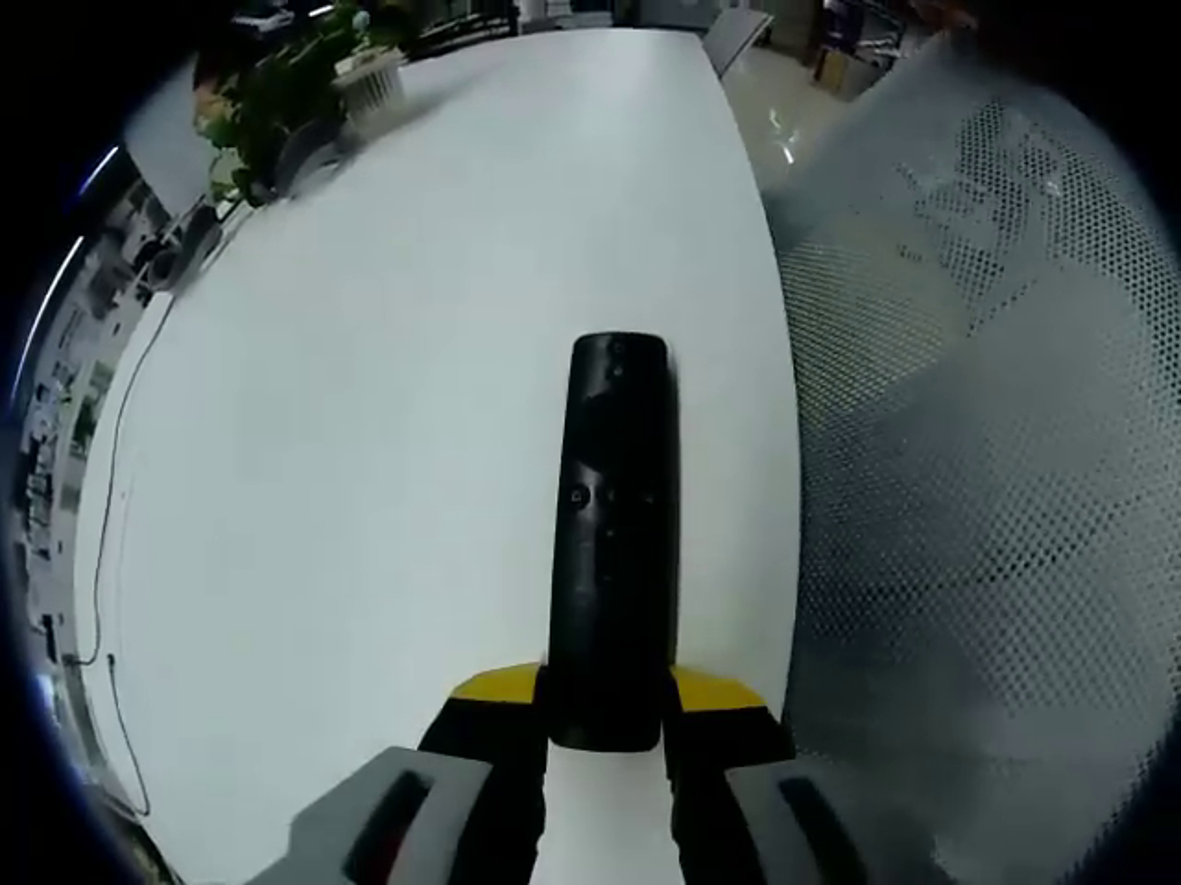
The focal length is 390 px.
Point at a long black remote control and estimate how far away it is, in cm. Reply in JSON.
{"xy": [604, 677], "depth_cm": 10.2}
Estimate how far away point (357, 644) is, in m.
0.128
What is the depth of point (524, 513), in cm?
14.2
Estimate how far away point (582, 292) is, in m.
0.172
